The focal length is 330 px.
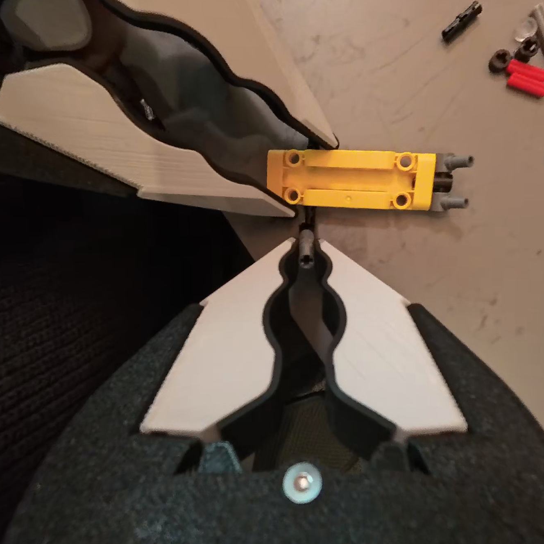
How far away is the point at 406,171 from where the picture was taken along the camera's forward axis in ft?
0.437

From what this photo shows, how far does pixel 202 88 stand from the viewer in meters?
0.164

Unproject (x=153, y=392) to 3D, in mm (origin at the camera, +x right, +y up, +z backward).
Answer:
(-24, -26, -74)

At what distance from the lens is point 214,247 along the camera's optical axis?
0.184m

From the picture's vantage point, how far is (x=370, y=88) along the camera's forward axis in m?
0.143

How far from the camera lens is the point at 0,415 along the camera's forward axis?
5.37 inches

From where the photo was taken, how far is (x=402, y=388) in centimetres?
6.9

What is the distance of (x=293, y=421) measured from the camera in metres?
0.269

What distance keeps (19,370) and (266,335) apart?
0.390 ft

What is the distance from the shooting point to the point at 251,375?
0.248ft

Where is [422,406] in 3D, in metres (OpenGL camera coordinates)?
(0.032, -0.028, -0.064)

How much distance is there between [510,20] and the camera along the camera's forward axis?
12.5 cm

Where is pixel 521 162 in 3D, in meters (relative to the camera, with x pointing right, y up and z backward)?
(0.109, 0.047, -0.130)

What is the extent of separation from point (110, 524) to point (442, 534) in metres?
0.047
